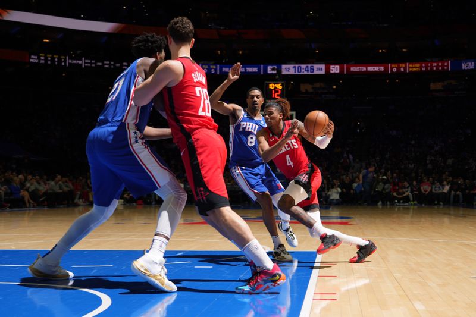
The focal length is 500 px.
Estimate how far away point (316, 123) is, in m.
5.328
